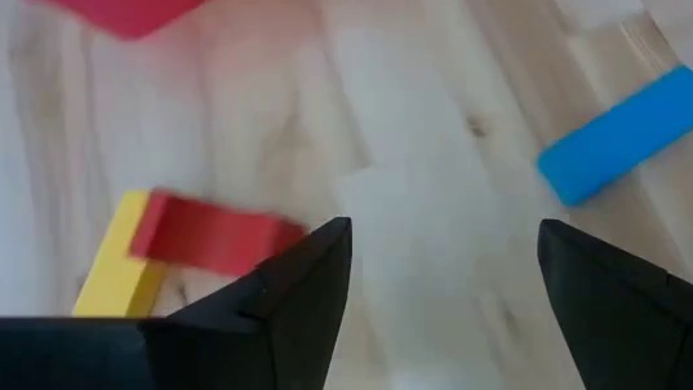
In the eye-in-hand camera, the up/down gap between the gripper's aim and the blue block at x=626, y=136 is 0.007 metres up.
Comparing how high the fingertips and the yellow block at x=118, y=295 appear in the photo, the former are higher.
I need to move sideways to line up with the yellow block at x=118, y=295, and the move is 0.136 metres left.
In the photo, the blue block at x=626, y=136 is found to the right of the gripper.
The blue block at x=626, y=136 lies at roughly 0.172 metres from the camera.
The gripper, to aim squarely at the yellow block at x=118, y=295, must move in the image down.
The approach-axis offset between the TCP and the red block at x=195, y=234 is 0.062 metres.
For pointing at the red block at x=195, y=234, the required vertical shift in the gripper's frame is down.
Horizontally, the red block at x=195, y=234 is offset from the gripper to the left.
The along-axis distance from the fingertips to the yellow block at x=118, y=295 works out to 0.052 metres.
